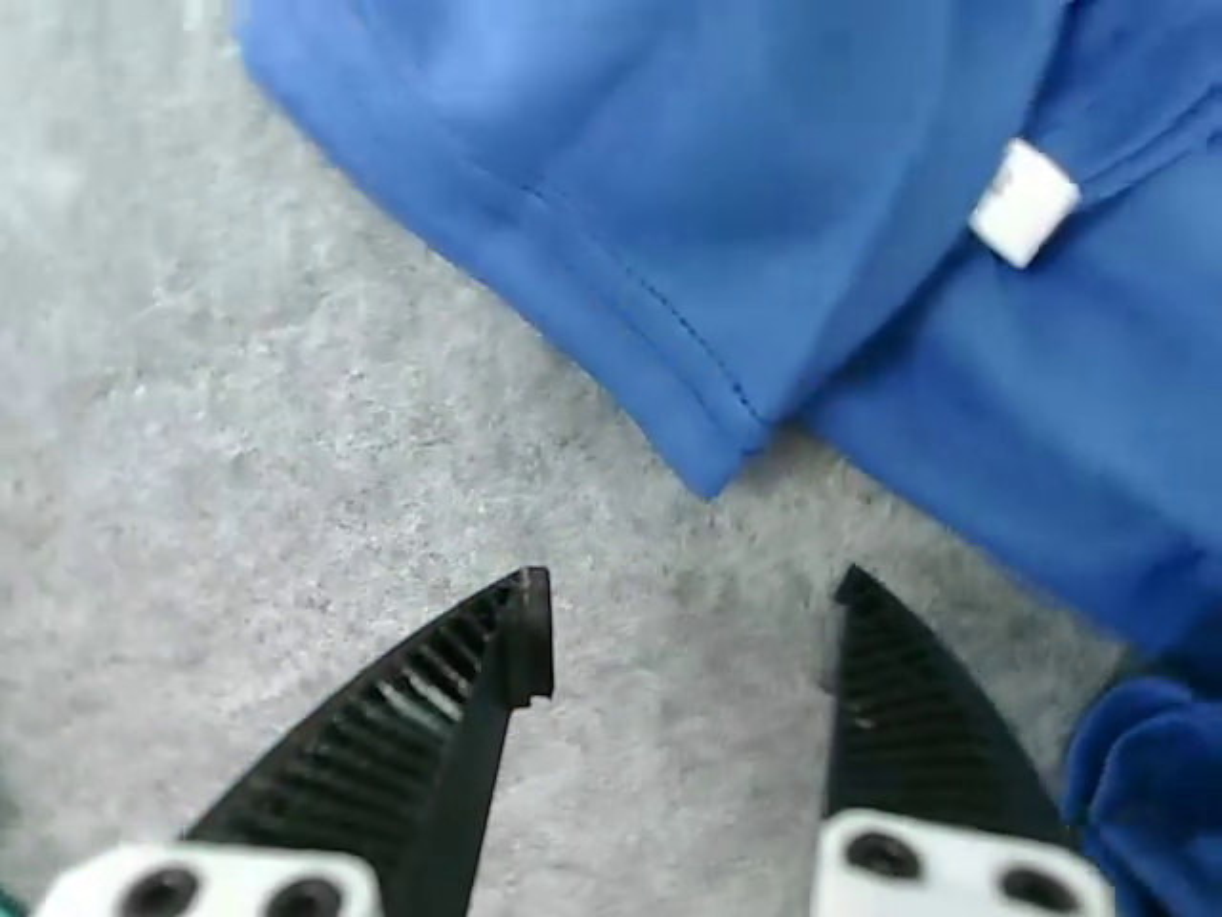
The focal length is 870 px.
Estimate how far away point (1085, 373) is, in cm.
13.6
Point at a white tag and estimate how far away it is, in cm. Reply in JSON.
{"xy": [1022, 203], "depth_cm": 12.7}
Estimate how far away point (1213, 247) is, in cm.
13.0
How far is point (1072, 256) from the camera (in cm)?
13.5
